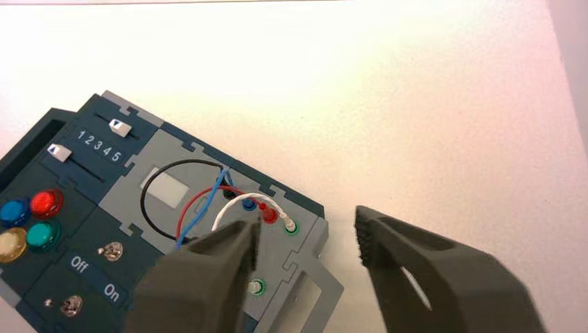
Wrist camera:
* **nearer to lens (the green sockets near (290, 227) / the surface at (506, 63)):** green sockets near (290, 227)
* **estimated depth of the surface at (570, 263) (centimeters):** 30.1
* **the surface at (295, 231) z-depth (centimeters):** 26.7
